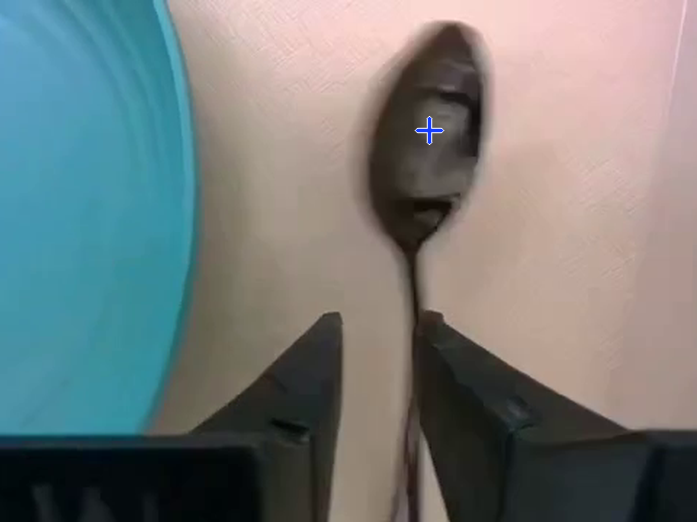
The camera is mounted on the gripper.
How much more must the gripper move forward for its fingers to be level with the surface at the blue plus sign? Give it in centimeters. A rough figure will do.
Around 3 centimeters.

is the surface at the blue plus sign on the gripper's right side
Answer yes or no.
Yes.

